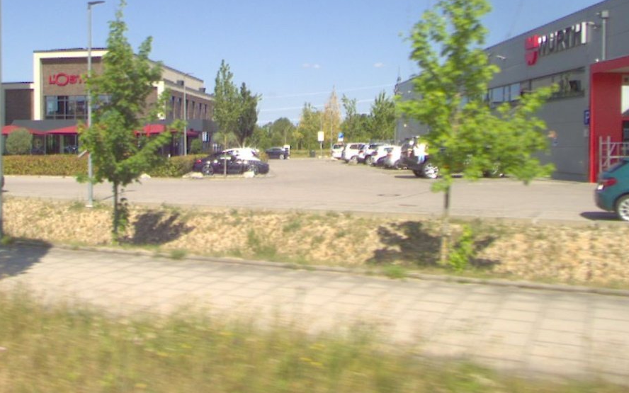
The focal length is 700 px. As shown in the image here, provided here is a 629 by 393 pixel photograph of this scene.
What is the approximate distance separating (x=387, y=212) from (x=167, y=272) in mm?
10943

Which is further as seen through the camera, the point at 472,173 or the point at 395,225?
the point at 395,225

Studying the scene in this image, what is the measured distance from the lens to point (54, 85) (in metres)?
56.9

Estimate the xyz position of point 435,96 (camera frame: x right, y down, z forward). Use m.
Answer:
(1.92, -1.58, 11.67)

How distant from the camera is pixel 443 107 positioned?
11.9 metres

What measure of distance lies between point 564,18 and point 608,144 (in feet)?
22.4

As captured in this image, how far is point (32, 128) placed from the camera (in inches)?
2076

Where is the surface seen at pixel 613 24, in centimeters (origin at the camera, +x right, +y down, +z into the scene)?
(1100, -621, 2747)

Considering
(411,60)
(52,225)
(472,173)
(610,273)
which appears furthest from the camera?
(52,225)

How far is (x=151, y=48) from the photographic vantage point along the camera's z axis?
46.4 feet

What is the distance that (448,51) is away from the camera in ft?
38.5

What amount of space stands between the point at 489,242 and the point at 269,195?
10.3 m

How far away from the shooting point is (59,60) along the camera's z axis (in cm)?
5664

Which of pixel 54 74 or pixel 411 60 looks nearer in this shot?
pixel 411 60

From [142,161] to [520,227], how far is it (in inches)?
324

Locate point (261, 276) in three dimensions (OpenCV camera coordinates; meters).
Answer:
(-0.60, 0.85, 7.74)

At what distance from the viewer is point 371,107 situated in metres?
53.5

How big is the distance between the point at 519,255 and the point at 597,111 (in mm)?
15493

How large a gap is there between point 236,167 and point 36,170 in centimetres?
1209

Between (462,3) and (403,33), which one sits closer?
(462,3)

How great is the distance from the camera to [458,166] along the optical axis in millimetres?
11945

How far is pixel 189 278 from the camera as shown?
24.9 feet

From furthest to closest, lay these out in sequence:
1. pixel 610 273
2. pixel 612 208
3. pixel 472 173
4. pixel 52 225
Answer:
pixel 52 225
pixel 612 208
pixel 610 273
pixel 472 173
